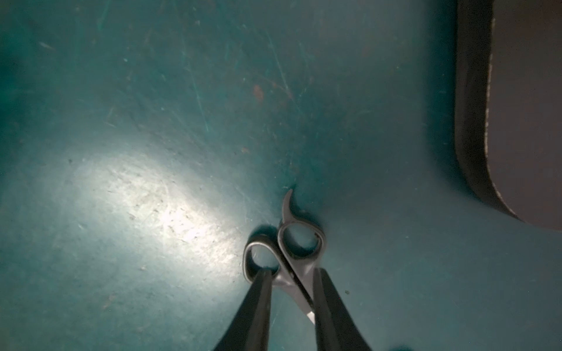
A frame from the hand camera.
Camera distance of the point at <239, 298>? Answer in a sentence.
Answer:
Its depth is about 132 millimetres.
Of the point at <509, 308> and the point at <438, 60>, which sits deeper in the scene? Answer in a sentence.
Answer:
The point at <509, 308> is more distant.
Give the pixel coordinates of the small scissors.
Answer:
<299, 269>
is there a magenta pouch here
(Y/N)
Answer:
N
